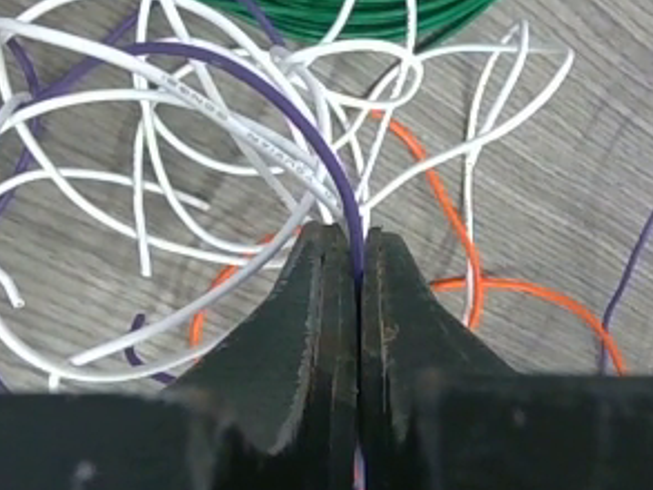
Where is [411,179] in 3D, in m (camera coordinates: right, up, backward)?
(0.022, 0.017, -0.224)

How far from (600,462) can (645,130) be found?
0.759 feet

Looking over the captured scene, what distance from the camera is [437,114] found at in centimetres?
22.0

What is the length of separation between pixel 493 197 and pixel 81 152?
0.352 ft

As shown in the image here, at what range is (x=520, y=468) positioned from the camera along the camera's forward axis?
3.3cm

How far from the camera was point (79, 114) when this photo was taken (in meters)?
0.189

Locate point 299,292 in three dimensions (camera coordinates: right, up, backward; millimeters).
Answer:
(-3, -6, -110)

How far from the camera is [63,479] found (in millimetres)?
34

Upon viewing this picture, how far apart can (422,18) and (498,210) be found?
0.196 feet

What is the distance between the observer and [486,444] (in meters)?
0.034

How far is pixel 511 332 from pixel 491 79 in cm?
7.4

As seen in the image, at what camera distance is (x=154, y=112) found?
0.195 meters

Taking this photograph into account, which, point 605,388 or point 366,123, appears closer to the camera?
point 605,388

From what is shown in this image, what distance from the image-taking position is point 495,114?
0.223m

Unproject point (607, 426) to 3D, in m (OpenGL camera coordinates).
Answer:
(0.011, -0.007, -0.034)

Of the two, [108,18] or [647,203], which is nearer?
[108,18]

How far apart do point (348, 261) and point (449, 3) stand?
10.3 centimetres

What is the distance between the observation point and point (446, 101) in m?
0.220

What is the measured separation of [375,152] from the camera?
21.5 centimetres

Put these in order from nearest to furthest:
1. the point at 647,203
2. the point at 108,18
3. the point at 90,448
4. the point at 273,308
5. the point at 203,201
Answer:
the point at 90,448, the point at 273,308, the point at 108,18, the point at 203,201, the point at 647,203

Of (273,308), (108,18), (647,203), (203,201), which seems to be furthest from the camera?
(647,203)

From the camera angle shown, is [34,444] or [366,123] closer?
[34,444]

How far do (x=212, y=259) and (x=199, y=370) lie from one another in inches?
4.72
